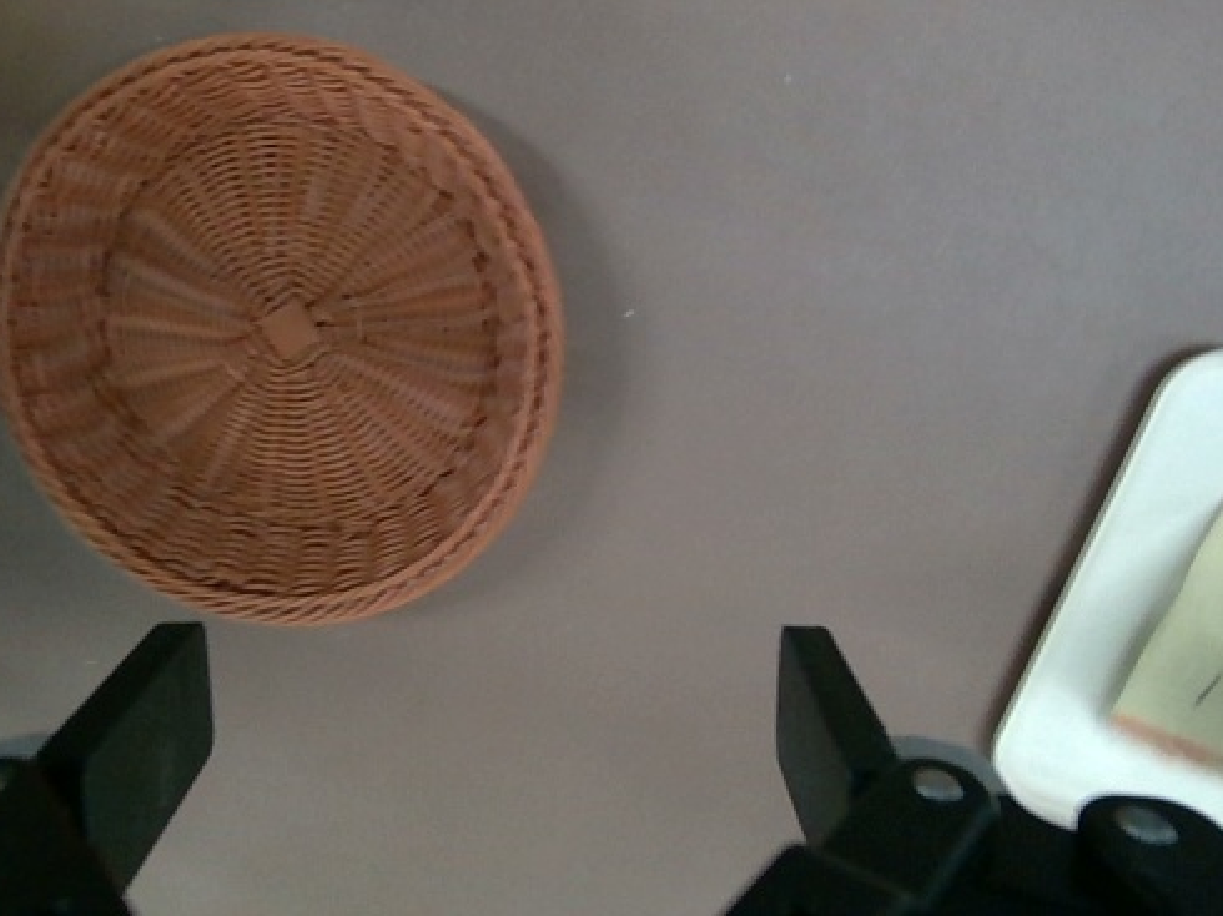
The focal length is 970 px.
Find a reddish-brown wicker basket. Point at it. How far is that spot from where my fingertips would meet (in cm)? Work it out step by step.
Where the fingertips would meet: pixel (501, 640), depth ≈ 16.3 cm
Reddish-brown wicker basket: pixel (275, 303), depth ≈ 50.7 cm
Forward = object depth - fingertip depth = 50.7 - 16.3 = 34.4 cm
Right of the fingertips ≈ -14.4 cm
Down from the fingertips ≈ -6.6 cm
Straight-line distance = √(forward² + right² + down²) = √(34.4² + (-14.4)² + (-6.6)²) = 37.9 cm
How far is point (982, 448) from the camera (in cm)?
50.0
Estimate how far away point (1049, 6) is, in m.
0.462
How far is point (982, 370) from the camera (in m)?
0.494
